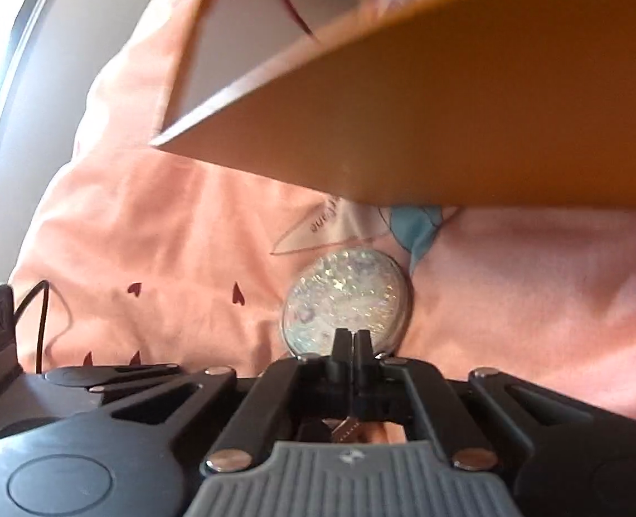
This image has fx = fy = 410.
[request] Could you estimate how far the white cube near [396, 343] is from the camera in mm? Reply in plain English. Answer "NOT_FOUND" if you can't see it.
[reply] NOT_FOUND
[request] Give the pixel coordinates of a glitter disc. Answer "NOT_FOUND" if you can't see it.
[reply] [346, 300]
